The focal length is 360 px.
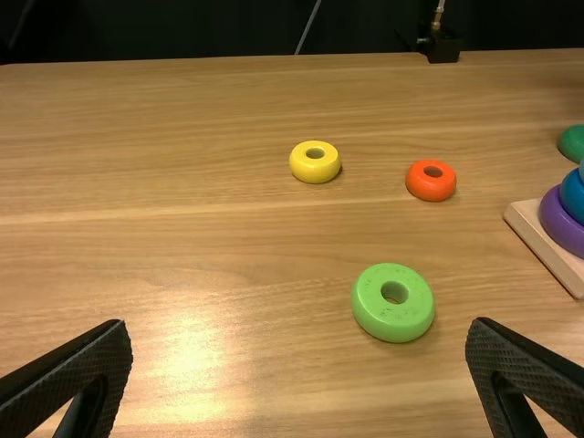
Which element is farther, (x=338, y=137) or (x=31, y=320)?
(x=338, y=137)

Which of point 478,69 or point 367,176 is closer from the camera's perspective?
point 367,176

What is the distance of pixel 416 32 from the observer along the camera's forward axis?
0.577m

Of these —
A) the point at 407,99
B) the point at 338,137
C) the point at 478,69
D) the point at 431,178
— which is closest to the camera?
the point at 431,178

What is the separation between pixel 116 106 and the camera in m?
0.444

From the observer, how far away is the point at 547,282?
25.4 cm

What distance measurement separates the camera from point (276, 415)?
0.191 meters

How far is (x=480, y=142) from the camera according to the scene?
0.384m

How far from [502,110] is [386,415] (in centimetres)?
40.1

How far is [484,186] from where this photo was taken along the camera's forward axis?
331mm

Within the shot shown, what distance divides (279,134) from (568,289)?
0.292 m

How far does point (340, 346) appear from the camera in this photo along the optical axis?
0.720ft

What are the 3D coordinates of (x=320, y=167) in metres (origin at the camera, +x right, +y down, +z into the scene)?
(0.023, -0.045, 0.322)

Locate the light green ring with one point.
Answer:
(393,302)

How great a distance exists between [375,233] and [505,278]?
99 mm

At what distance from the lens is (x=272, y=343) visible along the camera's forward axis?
22.1cm

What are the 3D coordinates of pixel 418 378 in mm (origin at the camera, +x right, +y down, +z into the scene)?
(71, 93, 205)

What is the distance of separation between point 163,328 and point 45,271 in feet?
0.359
